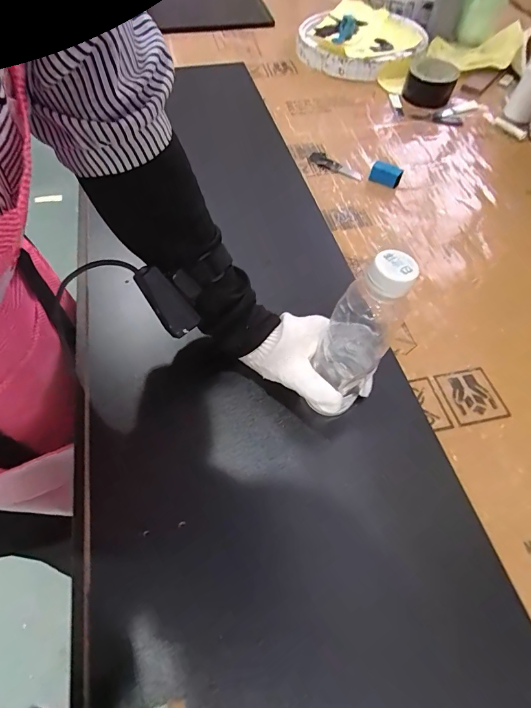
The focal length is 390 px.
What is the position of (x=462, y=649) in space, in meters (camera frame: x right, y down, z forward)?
(0.155, 0.234, 0.321)

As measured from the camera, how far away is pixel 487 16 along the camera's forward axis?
782 millimetres

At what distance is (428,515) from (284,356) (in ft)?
0.649

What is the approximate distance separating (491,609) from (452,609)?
2.9 centimetres

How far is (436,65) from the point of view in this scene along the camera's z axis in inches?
29.21

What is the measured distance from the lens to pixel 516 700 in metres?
0.297

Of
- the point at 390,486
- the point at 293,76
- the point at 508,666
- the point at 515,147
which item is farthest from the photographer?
the point at 293,76

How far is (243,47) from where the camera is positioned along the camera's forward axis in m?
0.861

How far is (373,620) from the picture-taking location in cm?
34.8

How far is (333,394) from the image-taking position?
1.148ft

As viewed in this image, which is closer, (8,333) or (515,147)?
(8,333)

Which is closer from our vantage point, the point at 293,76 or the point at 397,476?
the point at 397,476

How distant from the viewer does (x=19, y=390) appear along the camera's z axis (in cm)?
38.6

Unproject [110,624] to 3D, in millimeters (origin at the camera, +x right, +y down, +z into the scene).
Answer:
(-123, 214, 306)

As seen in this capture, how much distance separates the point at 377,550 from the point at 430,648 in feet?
0.253

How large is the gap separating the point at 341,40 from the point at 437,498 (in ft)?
3.030

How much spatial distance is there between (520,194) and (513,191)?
23 mm

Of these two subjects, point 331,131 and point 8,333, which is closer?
point 8,333

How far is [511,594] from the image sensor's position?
1.077 feet

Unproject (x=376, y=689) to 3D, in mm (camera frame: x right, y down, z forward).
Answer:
(89, 270, 324)

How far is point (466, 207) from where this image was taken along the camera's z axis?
0.613 m

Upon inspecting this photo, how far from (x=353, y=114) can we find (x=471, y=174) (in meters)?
0.249

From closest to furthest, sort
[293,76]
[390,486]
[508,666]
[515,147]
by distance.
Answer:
[508,666], [390,486], [515,147], [293,76]
